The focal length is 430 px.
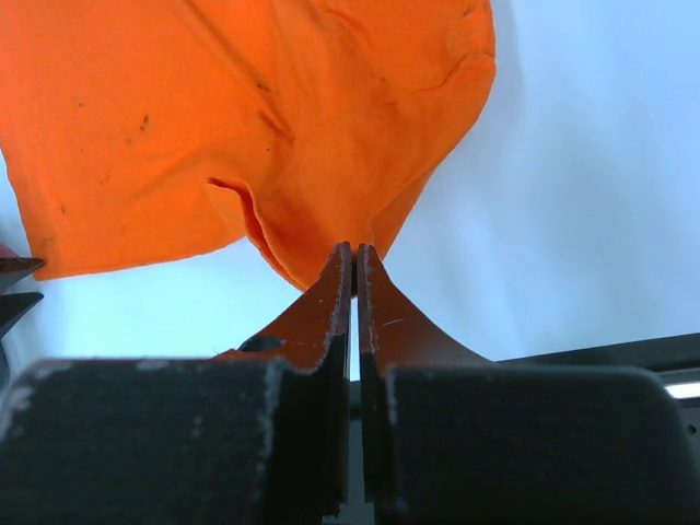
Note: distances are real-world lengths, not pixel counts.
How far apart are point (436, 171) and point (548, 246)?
10.0 cm

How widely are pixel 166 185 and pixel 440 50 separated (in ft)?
0.894

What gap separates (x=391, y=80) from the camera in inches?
13.73

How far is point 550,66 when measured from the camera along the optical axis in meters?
0.308

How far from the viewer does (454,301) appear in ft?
1.088

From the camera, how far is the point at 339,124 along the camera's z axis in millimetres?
352

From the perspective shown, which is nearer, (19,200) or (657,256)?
(657,256)

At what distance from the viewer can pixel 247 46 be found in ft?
1.225

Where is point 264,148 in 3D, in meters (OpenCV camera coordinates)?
(-0.074, -0.103, 0.374)

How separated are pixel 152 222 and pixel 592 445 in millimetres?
449

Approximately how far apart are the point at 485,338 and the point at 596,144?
0.157 meters

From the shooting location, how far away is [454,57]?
0.335 meters

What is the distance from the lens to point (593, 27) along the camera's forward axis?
29.8 cm

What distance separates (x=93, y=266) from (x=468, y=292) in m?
0.398

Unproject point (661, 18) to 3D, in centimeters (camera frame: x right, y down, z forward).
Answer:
(20.6, -16.5, 28.4)

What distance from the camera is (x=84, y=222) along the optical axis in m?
0.460

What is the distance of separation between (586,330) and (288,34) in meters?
0.324

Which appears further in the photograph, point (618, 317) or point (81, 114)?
point (81, 114)

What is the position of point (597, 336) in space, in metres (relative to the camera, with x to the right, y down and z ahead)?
(0.171, 0.047, 0.297)

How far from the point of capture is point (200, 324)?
42.1 centimetres

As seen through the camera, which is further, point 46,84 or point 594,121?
point 46,84
